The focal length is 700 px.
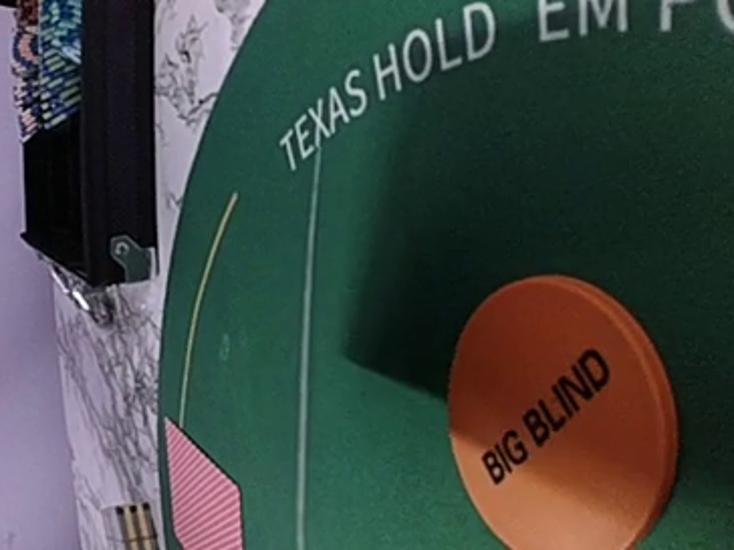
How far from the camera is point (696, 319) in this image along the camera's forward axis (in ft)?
0.29

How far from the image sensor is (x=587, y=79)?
100 millimetres

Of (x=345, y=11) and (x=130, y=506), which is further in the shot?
(x=130, y=506)

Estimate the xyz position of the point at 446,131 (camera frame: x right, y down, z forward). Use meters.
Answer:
(0.015, -0.027, 0.129)

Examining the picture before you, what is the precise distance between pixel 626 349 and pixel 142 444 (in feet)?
1.08

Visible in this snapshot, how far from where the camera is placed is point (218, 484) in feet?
0.83

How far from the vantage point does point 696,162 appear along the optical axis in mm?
85

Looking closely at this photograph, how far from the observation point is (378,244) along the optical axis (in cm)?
15.2

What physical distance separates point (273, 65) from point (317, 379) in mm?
88

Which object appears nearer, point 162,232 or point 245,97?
point 245,97

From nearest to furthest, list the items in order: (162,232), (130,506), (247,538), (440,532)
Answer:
(440,532) < (247,538) < (162,232) < (130,506)

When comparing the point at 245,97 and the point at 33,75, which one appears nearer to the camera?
the point at 245,97

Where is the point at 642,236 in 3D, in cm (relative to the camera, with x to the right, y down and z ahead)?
(3.9, -0.6, 9.4)

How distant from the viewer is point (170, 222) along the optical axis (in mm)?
289

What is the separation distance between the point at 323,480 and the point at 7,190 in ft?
1.97

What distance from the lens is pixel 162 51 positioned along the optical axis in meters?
0.28

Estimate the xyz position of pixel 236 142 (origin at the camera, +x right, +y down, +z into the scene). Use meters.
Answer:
(-0.041, -0.042, 0.214)

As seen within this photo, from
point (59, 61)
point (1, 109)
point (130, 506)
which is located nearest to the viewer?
point (59, 61)

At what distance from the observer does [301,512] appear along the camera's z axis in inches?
7.64

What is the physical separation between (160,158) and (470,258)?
0.684ft

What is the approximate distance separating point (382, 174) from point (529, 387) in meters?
0.06

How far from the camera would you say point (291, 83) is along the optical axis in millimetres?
180

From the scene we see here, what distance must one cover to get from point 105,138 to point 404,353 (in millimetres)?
201
